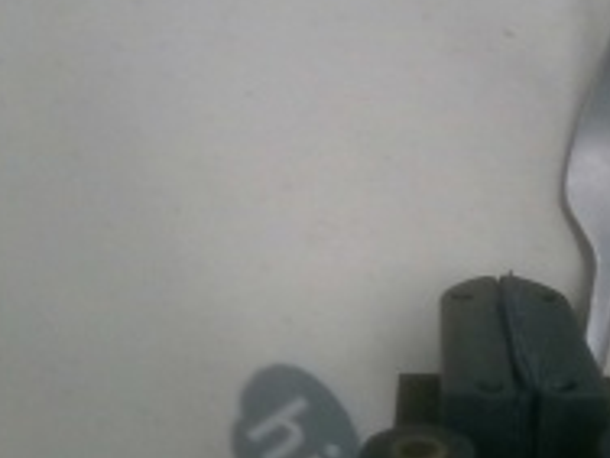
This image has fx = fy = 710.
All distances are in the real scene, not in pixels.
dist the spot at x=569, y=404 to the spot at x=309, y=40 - 7.8 centimetres.
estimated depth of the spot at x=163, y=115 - 12.4 centimetres.
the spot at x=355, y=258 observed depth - 11.5 centimetres.
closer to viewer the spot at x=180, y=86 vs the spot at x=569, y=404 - The spot at x=569, y=404.
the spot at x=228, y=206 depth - 11.9 centimetres.
